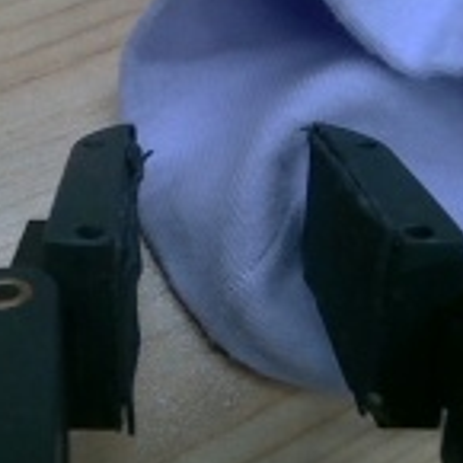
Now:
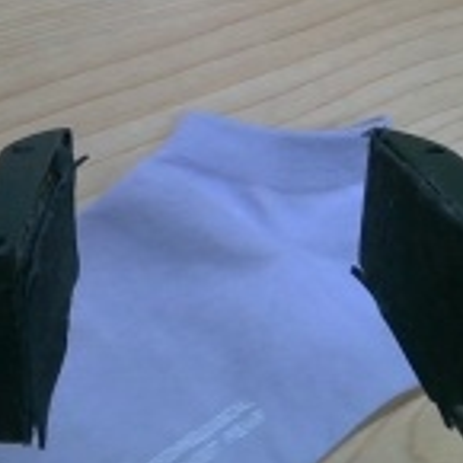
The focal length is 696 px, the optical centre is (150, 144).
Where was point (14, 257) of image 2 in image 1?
on the gripper
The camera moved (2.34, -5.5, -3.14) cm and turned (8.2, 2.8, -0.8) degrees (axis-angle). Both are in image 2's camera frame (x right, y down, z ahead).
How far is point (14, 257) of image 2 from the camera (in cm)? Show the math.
In image 1: it moves with the camera, so can't triangulate
Depth ≈ 7.2 cm
